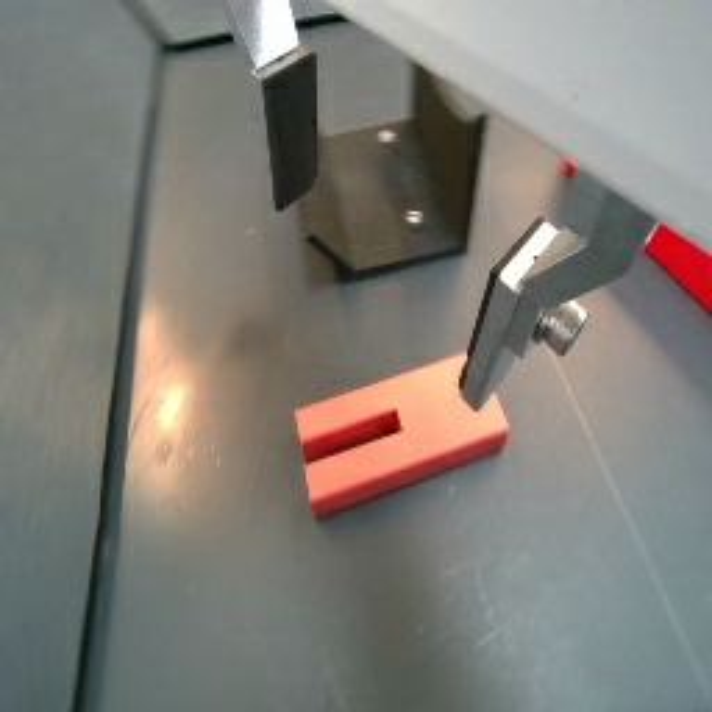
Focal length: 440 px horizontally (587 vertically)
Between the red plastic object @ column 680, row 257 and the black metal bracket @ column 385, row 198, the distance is 18.6 cm.
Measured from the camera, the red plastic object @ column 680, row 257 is 26.2 cm away.
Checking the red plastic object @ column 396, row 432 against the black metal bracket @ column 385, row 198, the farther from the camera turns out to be the black metal bracket.
